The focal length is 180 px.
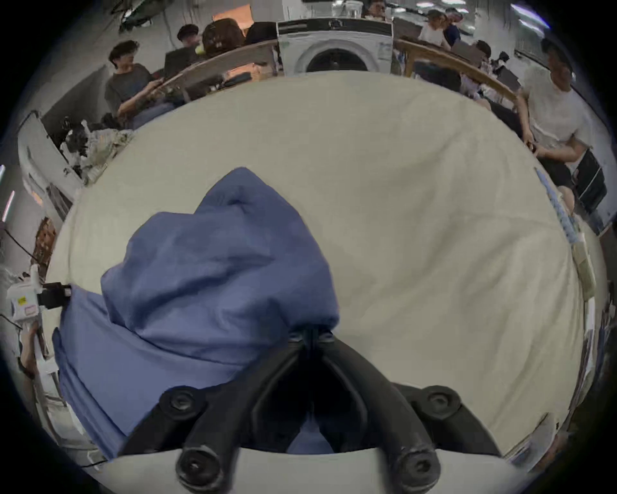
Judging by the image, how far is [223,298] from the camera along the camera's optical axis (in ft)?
0.36

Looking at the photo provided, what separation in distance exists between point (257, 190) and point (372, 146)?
131mm

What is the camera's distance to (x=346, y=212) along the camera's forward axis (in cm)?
13.5

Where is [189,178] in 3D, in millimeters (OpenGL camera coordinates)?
(-147, 84, -185)

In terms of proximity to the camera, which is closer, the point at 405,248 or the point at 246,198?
the point at 405,248

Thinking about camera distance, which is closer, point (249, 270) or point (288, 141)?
point (249, 270)

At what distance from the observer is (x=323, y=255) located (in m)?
0.12

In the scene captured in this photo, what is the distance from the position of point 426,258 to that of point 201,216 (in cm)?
17.6

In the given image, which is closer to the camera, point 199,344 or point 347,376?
point 347,376

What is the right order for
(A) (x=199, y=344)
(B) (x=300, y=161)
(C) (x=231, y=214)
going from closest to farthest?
(A) (x=199, y=344), (C) (x=231, y=214), (B) (x=300, y=161)

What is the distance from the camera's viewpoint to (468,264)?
104 millimetres

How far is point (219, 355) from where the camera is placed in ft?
0.32

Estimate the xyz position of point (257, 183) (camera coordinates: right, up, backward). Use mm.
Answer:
(-43, 54, -146)

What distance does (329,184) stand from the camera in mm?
150

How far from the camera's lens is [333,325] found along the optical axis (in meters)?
0.10

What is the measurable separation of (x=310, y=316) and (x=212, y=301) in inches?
2.66

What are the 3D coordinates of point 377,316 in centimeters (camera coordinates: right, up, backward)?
(4.1, -4.1, -10.0)

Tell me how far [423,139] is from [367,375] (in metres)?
0.25

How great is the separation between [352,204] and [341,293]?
0.07m

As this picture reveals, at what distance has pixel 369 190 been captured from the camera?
0.14 metres

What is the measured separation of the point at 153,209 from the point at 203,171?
80 mm

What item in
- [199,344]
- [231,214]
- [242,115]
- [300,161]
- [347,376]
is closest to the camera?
[347,376]

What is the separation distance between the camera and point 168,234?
0.13m
